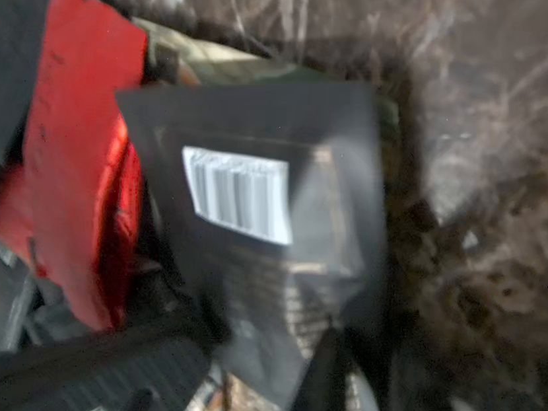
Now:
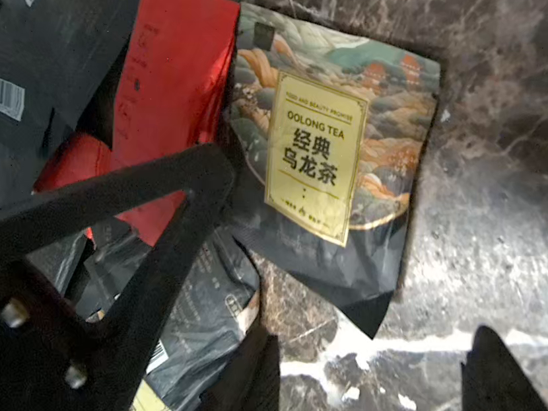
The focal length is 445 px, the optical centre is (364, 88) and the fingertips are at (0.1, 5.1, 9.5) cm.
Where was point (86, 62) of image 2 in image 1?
[4, 85]
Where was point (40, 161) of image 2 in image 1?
out of view
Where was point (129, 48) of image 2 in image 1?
[36, 80]
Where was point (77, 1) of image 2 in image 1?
out of view
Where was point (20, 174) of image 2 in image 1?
out of view
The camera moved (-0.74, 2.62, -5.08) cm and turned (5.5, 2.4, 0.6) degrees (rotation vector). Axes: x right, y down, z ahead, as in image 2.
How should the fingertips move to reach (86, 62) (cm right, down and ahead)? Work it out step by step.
Same point in image 1: (4, 85)
Lens distortion: small
Corrected for the turn = (4, 85) rotated by (-5.5, -2.4, -0.6) degrees = (-29, 133)
Disparity in x = -29 - 86 = -115 px
Pixels from centre = -29 - 364 = -393 px
Depth = (focal length × move right - pixels from centre × move ahead) / disparity = (445 × (-0.74) - (-393) × (-5.08)) / (-115) = (-329.3 - 1996.44) / (-115) = -2325.74 / (-115) = 20.2 cm
Right of the camera = (x - centre x) × depth / focal length = (86 - 364) × 20.2 / 445 = -12.6 cm
Down from the camera = (y - centre y) × depth / focal length = (62 - 88) × 20.2 / 445 = -1.2 cm
From the fingertips = (right, down, depth) - fingertips = (-12.6, -1.2, 20.2) - (0.1, 5.1, 9.5) = (-12.7, -6.3, 10.7) cm
Would the fingertips close on that exact spot? no
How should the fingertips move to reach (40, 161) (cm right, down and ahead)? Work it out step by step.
Same point in image 1: out of view, so can't triangulate
Estimated depth ≈ 22.0 cm
Right of the camera ≈ -16.0 cm
Down from the camera ≈ 3.4 cm
From the fingertips = (right, down, depth) - fingertips = (-16.0, 3.4, 22.0) - (0.1, 5.1, 9.5) = (-16.1, -1.7, 12.5) cm
Would the fingertips close on that exact spot? no
